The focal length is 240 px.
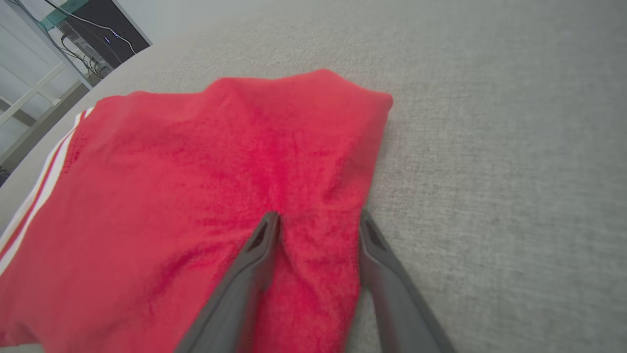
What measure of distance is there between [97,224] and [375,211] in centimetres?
13.3

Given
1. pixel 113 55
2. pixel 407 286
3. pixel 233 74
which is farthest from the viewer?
pixel 113 55

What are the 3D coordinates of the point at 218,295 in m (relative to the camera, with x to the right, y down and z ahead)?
(-0.027, 0.028, 0.069)

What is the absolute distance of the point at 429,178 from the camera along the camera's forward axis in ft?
0.298

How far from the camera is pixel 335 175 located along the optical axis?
9.6cm

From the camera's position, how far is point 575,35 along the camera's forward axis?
3.89 inches

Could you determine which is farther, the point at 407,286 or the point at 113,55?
the point at 113,55

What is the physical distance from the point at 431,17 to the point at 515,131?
98 millimetres

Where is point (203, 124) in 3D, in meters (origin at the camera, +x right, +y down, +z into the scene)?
(-0.056, -0.036, 0.122)

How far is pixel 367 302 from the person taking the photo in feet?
0.267

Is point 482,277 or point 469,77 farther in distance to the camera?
point 469,77

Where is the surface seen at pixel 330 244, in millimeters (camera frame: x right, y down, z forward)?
(6, 18, 88)

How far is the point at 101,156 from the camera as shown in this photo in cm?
13.0

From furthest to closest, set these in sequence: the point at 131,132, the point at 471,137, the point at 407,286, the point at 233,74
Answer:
the point at 233,74, the point at 131,132, the point at 471,137, the point at 407,286

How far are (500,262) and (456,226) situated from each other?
0.61 inches

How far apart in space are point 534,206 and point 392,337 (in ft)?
0.199

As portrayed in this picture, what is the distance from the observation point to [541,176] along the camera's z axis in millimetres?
77

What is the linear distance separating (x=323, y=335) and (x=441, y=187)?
2.58 inches

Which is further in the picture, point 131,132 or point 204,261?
point 131,132

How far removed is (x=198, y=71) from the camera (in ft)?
0.778

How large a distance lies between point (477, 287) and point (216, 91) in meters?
0.142

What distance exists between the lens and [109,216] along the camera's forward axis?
11.5cm

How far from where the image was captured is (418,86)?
11.4 centimetres
